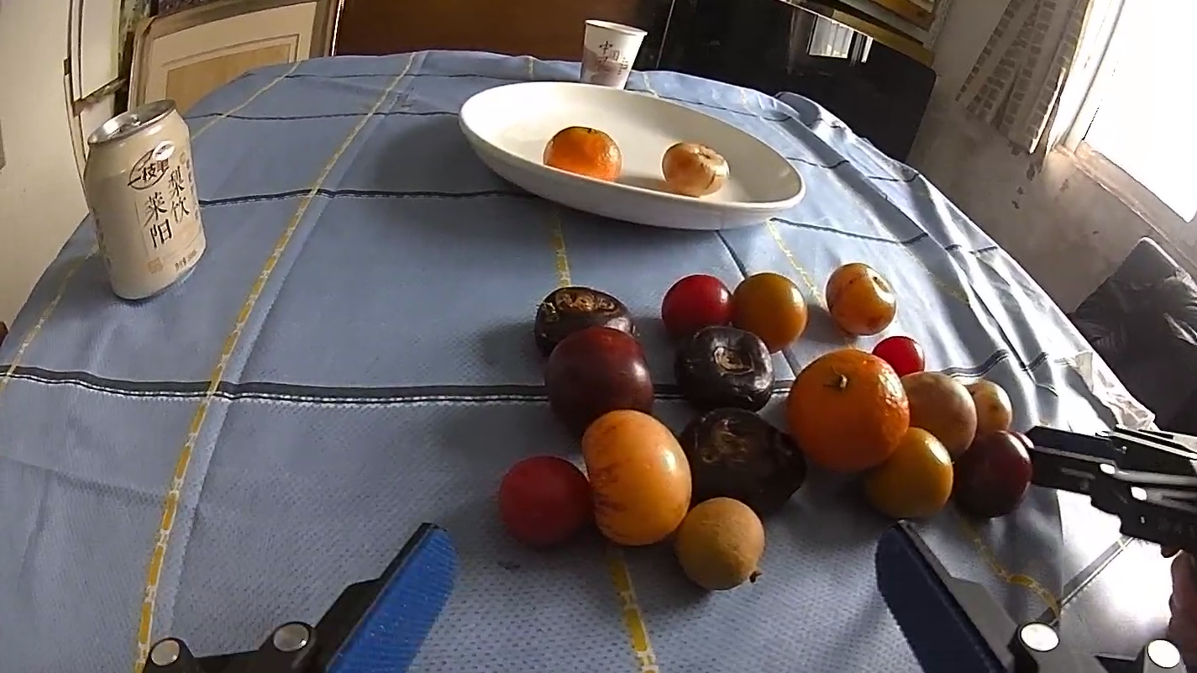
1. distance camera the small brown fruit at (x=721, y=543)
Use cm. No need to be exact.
I'd estimate 14 centimetres.
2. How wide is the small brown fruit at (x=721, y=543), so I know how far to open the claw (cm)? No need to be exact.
I'd say 3 centimetres.
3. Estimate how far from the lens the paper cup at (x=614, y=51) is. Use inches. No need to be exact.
Looks like 19 inches.
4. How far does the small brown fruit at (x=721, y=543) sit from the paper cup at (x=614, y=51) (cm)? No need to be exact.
~55 centimetres
